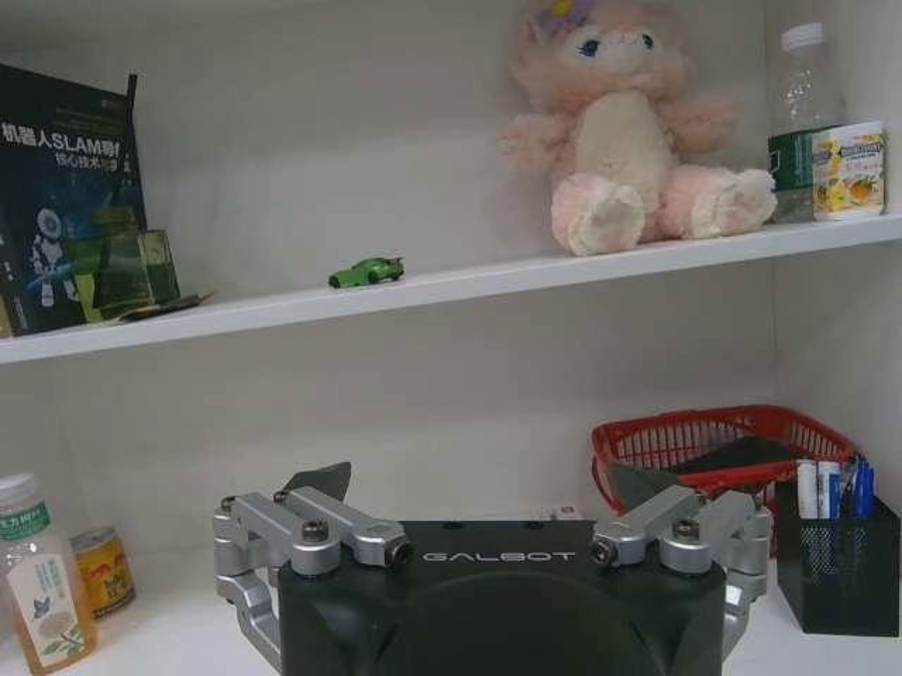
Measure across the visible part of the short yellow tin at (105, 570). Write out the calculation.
Actual span ~ 9.8 cm
Edges: (93, 531), (117, 609)
Span in pixels = sqrt((117 - 93)**2 + (609 - 531)**2) = 82 px
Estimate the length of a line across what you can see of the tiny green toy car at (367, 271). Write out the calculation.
Actual span ~ 7.8 cm
Edges: (329, 278), (403, 266)
Span in pixels = sqrt((403 - 329)**2 + (278 - 266)**2) = 75 px
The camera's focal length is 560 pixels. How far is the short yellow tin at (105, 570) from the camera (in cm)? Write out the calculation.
Distance = focal length * actual span / span in pixels = 560 * 9.8 / 82 = 66.9 cm
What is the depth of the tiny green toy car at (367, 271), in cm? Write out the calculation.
Distance = focal length * actual span / span in pixels = 560 * 7.8 / 75 = 58.2 cm
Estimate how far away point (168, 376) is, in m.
0.741
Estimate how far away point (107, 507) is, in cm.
78.4
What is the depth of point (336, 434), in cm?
74.8
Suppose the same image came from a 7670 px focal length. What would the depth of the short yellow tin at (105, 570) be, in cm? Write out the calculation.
Distance = focal length * actual span / span in pixels = 7670 * 9.8 / 82 = 916.7 cm
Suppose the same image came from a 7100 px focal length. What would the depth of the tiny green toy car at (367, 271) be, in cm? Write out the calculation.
Distance = focal length * actual span / span in pixels = 7100 * 7.8 / 75 = 738.4 cm
